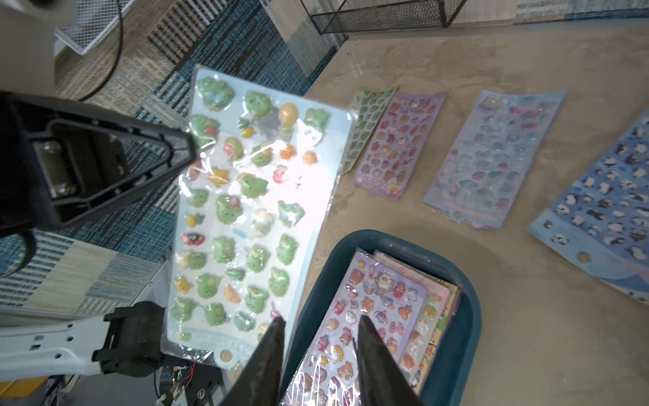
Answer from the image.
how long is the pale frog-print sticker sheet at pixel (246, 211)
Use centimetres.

around 19.0 cm

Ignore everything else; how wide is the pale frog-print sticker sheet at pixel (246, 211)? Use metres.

around 0.096 m

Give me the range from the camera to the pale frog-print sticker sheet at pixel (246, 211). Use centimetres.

around 15.3 cm

